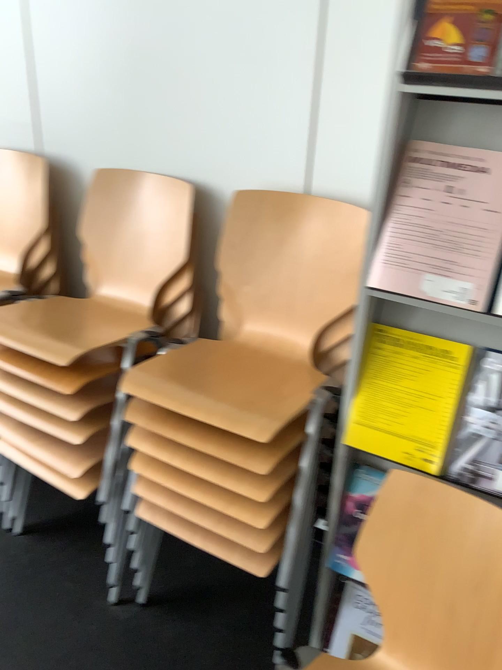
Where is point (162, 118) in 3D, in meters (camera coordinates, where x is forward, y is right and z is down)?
(1.67, -0.26, -0.63)

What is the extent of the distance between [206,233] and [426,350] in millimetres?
834

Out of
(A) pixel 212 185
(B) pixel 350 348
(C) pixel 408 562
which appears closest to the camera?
(C) pixel 408 562

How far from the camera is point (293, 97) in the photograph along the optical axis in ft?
4.80

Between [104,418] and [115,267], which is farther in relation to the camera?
[115,267]

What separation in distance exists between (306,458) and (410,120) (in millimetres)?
784

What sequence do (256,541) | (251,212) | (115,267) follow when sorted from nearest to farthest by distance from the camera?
(256,541) → (251,212) → (115,267)

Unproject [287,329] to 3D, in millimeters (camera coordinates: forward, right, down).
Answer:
(1549, 105, 6)

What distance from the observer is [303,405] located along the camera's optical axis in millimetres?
1259

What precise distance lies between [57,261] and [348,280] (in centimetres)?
112

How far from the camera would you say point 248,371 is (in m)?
1.40

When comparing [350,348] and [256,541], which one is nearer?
[256,541]

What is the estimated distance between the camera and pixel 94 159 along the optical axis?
1.82 metres

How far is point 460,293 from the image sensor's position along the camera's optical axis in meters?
0.99

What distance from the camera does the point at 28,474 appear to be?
194cm

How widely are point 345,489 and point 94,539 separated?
1080 mm

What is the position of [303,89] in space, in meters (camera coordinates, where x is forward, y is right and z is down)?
(1.44, 0.14, -0.62)

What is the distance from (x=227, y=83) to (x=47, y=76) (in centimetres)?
66

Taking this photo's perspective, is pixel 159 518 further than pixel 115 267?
No

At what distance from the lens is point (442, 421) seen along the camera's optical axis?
1146mm

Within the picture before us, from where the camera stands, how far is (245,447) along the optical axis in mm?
1208

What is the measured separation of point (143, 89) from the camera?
1.67 metres

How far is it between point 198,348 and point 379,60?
2.72ft
